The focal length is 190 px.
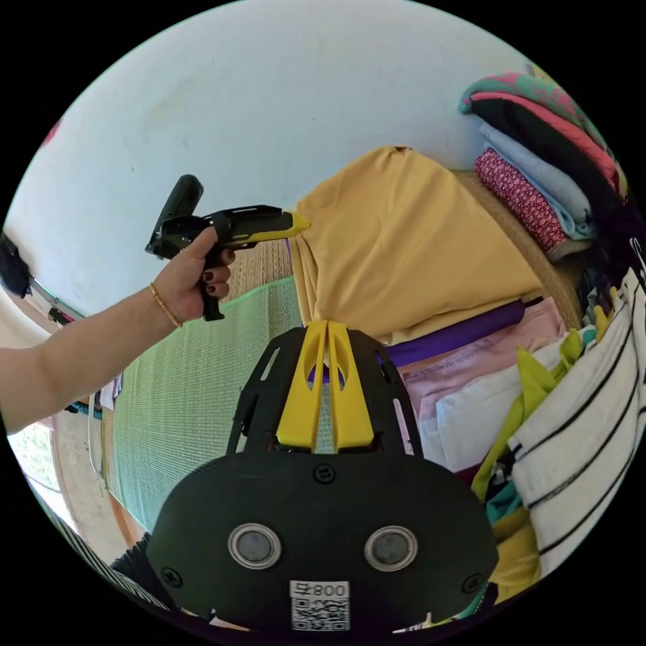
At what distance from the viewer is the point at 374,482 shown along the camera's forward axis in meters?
0.04

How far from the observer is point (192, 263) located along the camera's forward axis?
6.10 inches

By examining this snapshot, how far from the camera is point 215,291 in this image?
0.18m

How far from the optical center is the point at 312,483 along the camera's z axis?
0.138ft
